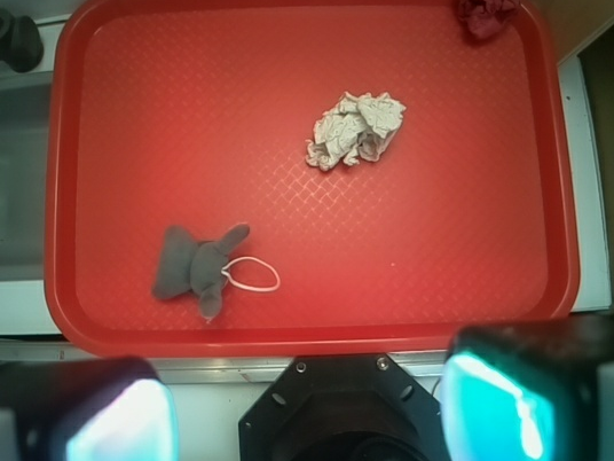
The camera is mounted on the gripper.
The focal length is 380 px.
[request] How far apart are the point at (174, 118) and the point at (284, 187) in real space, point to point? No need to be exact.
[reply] 4 inches
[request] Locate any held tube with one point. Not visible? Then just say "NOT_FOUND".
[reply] NOT_FOUND
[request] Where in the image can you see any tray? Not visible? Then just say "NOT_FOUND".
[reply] (171, 106)
